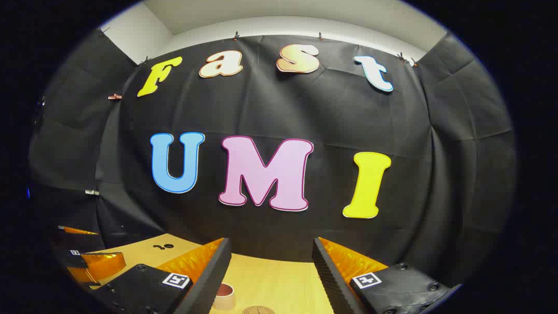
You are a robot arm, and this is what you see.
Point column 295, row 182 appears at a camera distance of 0.639 meters.
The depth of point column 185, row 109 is 0.676 meters.
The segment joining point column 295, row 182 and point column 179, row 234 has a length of 0.704 meters.
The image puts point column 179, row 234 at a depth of 0.679 meters.
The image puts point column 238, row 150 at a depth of 0.647 meters.
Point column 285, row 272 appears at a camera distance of 0.511 meters.
